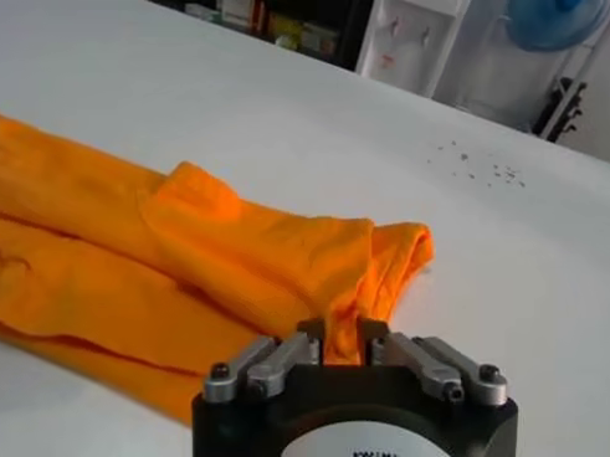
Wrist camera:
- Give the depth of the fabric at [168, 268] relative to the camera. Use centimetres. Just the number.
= 25.5
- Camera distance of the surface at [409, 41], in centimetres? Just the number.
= 139.0
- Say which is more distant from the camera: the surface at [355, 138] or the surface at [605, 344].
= surface at [355, 138]
